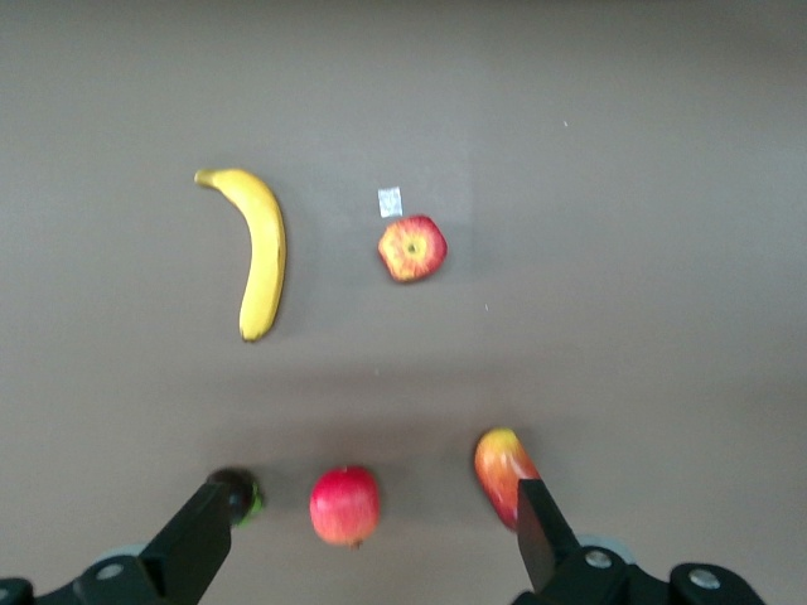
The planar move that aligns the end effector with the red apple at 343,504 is 5.6 centimeters left and 17.0 centimeters down.
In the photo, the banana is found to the left of the gripper.
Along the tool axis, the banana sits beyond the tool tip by 36.1 centimeters.
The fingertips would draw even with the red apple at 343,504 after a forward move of 32.5 centimeters.
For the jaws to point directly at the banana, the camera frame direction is up.
